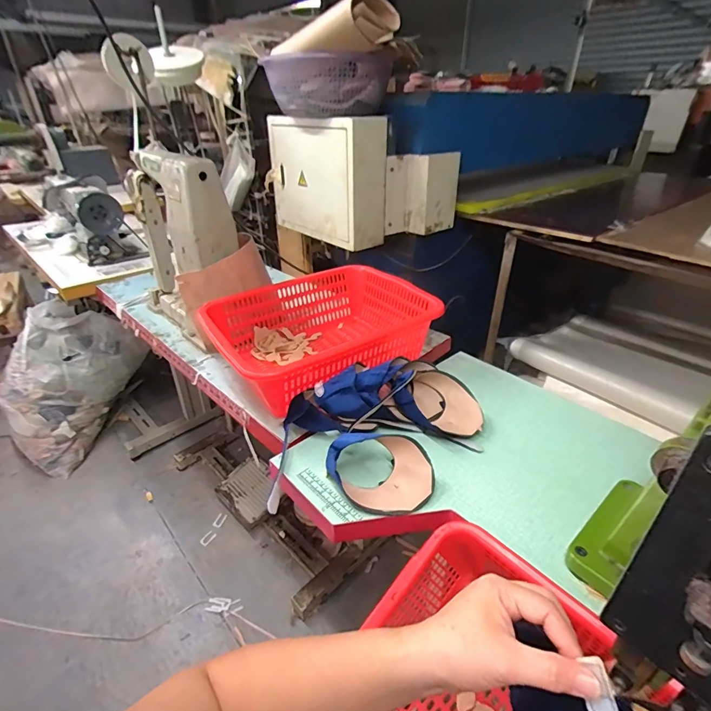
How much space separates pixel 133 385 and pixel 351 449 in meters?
1.559

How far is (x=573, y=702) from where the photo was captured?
266 millimetres

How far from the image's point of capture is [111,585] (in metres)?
1.197

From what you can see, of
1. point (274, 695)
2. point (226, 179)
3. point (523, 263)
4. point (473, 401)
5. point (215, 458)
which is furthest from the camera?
point (226, 179)

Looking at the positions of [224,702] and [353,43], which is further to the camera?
[353,43]

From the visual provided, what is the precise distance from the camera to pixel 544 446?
2.175 ft

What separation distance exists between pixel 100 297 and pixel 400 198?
98.7cm

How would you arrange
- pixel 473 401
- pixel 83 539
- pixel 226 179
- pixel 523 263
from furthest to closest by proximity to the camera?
pixel 226 179 → pixel 523 263 → pixel 83 539 → pixel 473 401

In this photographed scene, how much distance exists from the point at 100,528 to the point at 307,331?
3.365 ft

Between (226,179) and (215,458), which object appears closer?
(215,458)

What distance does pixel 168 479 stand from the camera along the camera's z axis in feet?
5.005

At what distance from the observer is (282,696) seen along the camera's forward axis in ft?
1.016

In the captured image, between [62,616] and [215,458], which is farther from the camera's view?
[215,458]

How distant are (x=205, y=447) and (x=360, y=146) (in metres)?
1.212

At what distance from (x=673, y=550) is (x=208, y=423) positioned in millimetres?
1747

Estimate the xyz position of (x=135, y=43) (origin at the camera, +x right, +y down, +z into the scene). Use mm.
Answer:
(-423, -599, 779)

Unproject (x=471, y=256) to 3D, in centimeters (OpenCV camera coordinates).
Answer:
(45.1, -38.4, 157.9)

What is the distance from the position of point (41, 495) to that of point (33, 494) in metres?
0.040

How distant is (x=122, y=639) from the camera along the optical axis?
1.069 m

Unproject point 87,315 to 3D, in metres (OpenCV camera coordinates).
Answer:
(-1.008, -0.150, 1.526)

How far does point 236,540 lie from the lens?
4.319 ft

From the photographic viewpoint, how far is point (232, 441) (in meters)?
1.640

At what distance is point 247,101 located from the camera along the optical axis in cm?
220.6
